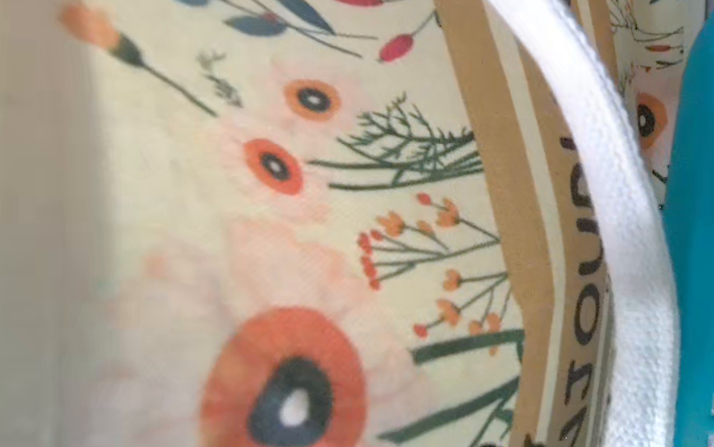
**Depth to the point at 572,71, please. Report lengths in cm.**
about 11.3 centimeters

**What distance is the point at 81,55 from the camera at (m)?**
about 0.108 meters

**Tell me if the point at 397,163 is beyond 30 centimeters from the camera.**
no

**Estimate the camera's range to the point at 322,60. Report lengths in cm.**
about 13.3 centimeters

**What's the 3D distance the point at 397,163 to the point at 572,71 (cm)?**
about 4.6 centimeters

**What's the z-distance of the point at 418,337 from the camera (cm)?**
about 12.4 centimeters

